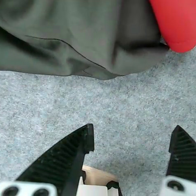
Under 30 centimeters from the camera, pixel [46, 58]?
yep
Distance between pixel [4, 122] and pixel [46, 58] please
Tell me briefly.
I get 11.3 centimeters.
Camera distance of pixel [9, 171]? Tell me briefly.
The depth is 25.8 centimeters.
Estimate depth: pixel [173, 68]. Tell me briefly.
Close to 20.0 centimeters.
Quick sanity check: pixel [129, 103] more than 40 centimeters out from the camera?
nope
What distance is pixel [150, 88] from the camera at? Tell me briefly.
Close to 20.9 centimeters.
